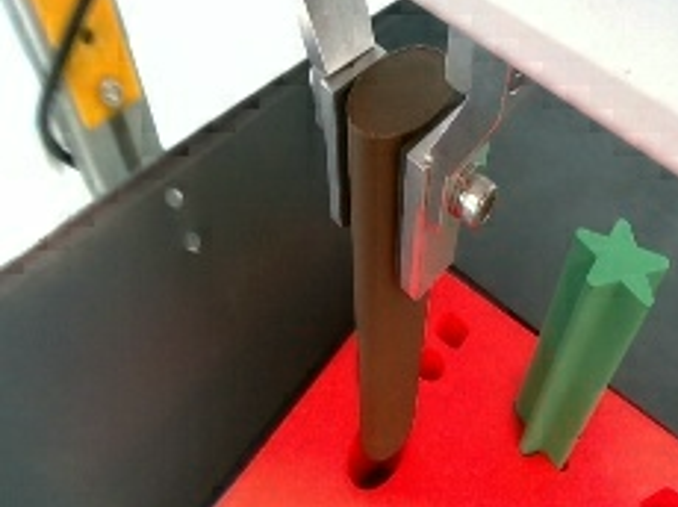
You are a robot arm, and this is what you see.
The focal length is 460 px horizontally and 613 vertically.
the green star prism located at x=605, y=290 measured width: 3.5 cm.
